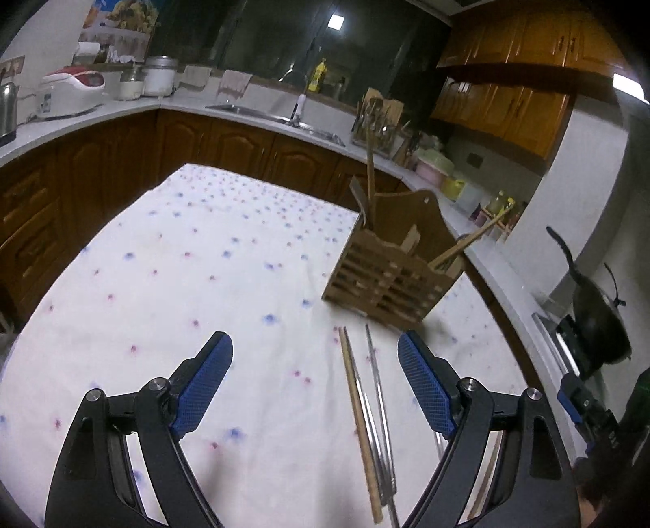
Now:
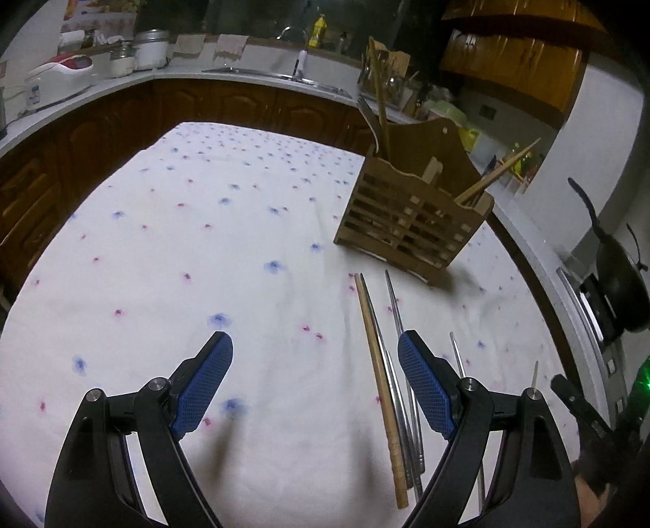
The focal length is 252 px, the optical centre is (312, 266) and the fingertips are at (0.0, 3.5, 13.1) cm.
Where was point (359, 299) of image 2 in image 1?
[341, 349]
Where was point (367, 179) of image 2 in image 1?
[354, 247]
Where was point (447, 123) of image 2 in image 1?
[429, 193]
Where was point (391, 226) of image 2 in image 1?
[372, 287]
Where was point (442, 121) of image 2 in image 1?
[424, 193]
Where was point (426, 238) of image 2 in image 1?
[403, 297]
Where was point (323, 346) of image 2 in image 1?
[310, 387]
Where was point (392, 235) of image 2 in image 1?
[373, 294]
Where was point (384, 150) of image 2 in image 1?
[370, 222]
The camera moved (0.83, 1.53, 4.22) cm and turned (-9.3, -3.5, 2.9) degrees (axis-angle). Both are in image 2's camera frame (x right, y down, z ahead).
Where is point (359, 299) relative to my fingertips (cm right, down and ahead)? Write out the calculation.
In image 1: (341, 349)
Lens distortion: small
Without the rotation = (341, 349) rotated by (9.3, 3.5, -2.9) degrees = (358, 304)
Disparity in y = 304 − 299 = 5 px, too small to triangulate
Depth ≈ 24.7 cm
Right of the camera = (x − centre x) × depth / focal length = (359 − 312) × 24.7 / 252 = 4.6 cm
Down from the camera = (y − centre y) × depth / focal length = (299 − 266) × 24.7 / 252 = 3.2 cm
Offset = (right, down, depth) − fingertips = (4.6, 3.2, 24.7) − (0.0, 3.5, 13.1) = (4.6, -0.3, 11.6) cm
If I closed now, would that point be between the fingertips? no
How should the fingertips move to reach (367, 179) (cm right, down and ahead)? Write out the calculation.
In image 1: (354, 247)
Lens distortion: too large to triangulate
Depth ≈ 23.5 cm
Right of the camera ≈ 5.4 cm
Down from the camera ≈ -8.7 cm
Offset = (right, down, depth) − fingertips = (5.4, -8.7, 23.5) − (0.0, 3.5, 13.1) = (5.4, -12.2, 10.4) cm
If I closed now, would that point be between the fingertips? no
